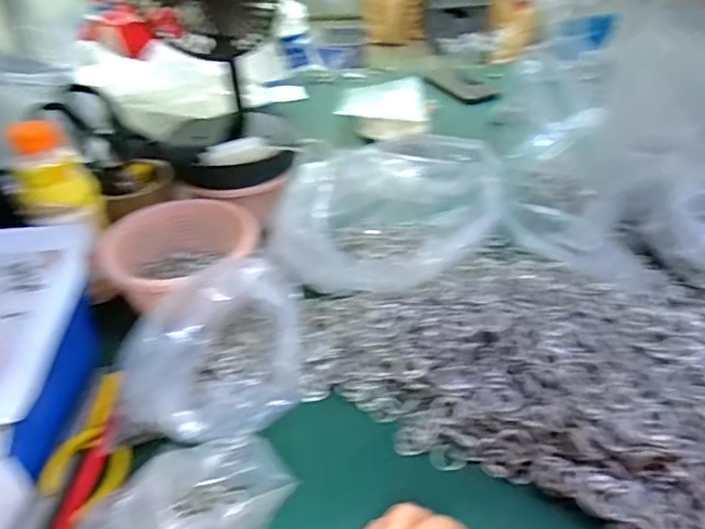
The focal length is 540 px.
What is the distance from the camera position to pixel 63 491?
41.0cm

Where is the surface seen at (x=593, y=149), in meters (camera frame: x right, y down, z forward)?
(0.275, -0.131, 0.610)

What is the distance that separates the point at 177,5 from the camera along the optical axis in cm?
56.7

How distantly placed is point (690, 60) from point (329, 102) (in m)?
0.630

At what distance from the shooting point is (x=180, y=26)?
583mm

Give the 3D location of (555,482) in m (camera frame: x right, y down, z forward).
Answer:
(0.150, 0.161, 0.396)

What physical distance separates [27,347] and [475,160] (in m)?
0.422

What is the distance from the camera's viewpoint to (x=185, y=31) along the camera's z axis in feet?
1.927

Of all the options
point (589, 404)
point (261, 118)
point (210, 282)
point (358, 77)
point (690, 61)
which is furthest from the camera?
point (358, 77)

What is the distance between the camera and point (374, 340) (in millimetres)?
486

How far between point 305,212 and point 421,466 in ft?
0.791

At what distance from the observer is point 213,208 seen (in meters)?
0.602

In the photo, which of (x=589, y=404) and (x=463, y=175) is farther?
(x=463, y=175)

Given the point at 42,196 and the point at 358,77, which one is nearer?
the point at 42,196

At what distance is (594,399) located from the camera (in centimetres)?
40.3

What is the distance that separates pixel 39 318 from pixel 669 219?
22.49 inches

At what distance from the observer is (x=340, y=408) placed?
0.477 meters

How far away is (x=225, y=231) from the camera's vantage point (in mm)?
606

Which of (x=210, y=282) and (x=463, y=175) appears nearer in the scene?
(x=210, y=282)

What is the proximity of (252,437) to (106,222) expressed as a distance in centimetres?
30.0

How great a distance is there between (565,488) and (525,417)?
0.055 metres

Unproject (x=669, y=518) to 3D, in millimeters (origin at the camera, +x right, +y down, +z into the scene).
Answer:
(217, 174, 366)

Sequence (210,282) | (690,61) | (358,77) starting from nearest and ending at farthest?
(210,282)
(690,61)
(358,77)
